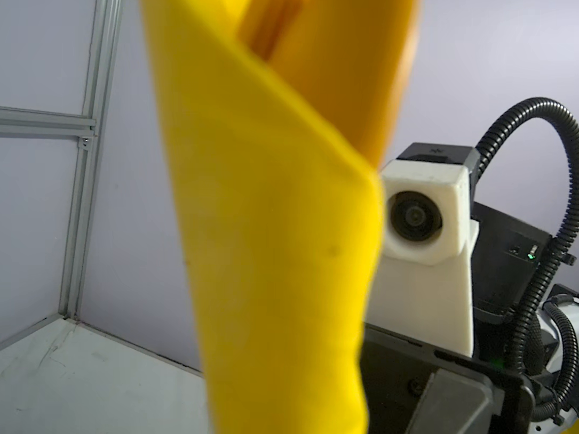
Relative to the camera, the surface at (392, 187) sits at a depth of 0.136 meters.
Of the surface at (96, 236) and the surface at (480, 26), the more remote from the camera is the surface at (96, 236).
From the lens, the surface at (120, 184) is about 0.766 meters away.
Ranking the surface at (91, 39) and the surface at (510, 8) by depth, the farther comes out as the surface at (91, 39).
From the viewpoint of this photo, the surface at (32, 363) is 0.649 meters away.
